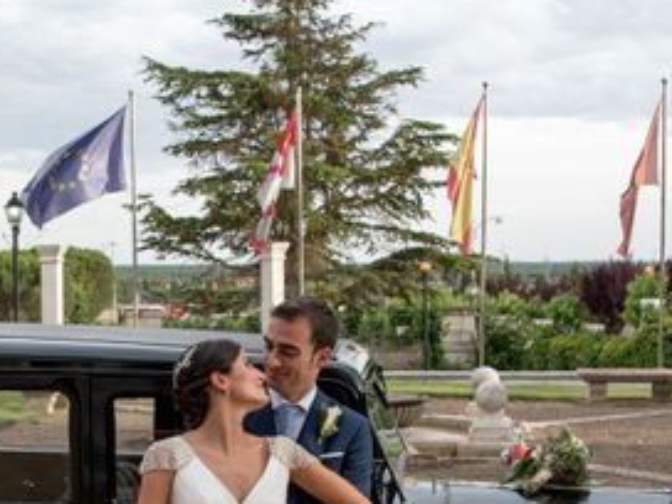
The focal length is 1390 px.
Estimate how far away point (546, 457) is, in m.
5.32
